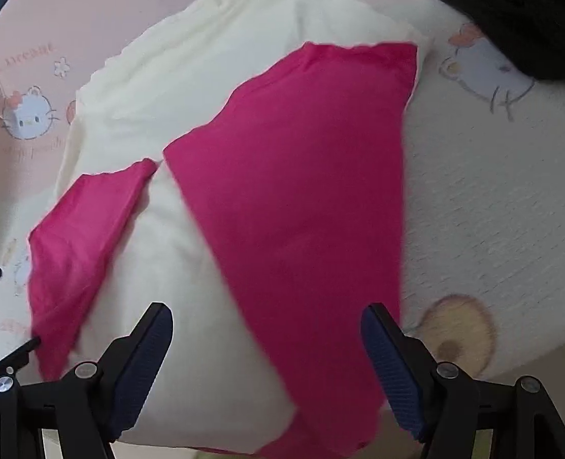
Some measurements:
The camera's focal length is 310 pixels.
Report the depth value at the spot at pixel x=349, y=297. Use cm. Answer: 15.5
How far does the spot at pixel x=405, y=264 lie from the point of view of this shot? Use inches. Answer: 6.0
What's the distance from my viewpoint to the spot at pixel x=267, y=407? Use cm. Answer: 14.7
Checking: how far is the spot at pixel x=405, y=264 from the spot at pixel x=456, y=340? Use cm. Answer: 4.8
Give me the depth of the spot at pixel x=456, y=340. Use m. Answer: 0.123
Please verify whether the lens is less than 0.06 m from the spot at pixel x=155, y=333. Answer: No.
